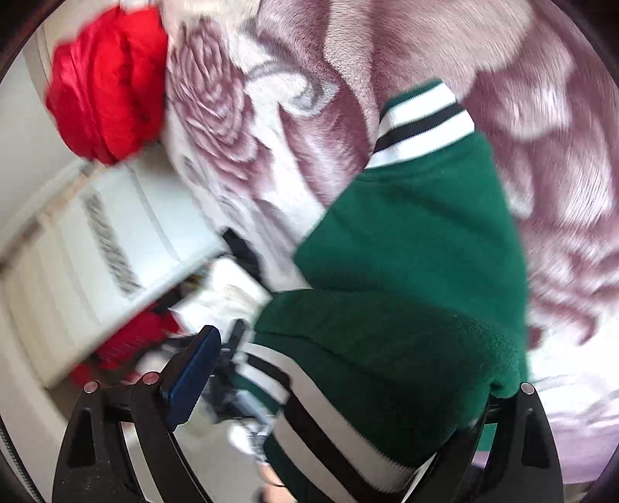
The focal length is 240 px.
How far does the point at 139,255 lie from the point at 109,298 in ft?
0.945

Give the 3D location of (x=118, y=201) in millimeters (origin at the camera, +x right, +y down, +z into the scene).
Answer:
(-1102, -358, 1030)

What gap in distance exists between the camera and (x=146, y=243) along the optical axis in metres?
1.082

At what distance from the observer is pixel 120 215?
1.026 metres

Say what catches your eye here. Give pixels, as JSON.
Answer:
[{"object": "striped hem", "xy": [421, 115]}, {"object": "green jacket", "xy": [409, 271]}]

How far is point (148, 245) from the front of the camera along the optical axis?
1.084 meters

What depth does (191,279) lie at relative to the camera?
1.210m

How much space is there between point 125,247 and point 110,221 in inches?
7.66

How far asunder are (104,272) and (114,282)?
89mm

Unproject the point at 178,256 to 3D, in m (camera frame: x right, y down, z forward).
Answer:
(-0.702, -0.038, 1.160)

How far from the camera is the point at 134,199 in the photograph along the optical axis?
1.082 metres

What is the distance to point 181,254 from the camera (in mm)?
1168

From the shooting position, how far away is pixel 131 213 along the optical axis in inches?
41.86

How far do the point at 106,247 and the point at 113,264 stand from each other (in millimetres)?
108

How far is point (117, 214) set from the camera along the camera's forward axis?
1.017 metres
